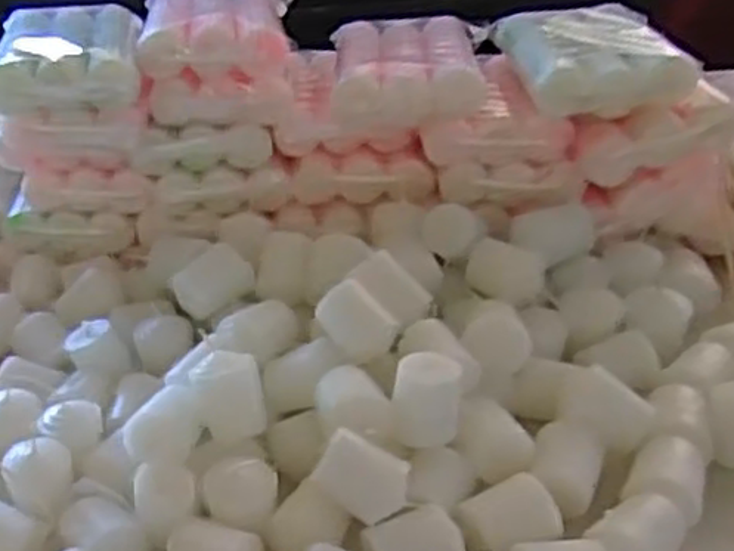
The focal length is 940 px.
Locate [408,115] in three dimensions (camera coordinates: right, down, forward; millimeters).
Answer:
(24, -107, 671)

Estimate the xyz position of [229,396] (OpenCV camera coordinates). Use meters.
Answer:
(-0.078, 0.069, 0.524)

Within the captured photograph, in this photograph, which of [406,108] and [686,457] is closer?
[686,457]

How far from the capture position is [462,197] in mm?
701

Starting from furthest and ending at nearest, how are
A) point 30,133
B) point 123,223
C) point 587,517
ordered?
point 123,223 > point 30,133 > point 587,517

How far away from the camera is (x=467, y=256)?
2.122 ft

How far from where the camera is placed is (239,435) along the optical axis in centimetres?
52.4

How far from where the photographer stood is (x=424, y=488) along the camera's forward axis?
522mm

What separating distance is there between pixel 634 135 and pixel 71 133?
379mm

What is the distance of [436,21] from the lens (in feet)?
2.573

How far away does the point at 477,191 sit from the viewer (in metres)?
0.698

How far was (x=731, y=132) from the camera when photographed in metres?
0.671

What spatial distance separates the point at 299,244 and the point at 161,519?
0.726 ft

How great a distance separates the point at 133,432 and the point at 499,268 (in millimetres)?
265

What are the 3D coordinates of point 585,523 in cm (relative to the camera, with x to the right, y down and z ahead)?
(11.1, 13.0, 50.5)

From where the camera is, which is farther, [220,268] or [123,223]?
[123,223]

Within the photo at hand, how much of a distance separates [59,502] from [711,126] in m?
0.476

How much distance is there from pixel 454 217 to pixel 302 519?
0.829 ft

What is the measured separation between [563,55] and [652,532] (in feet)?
1.079

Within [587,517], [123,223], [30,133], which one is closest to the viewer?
[587,517]

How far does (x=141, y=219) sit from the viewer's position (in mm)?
702

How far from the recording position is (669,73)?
0.679m
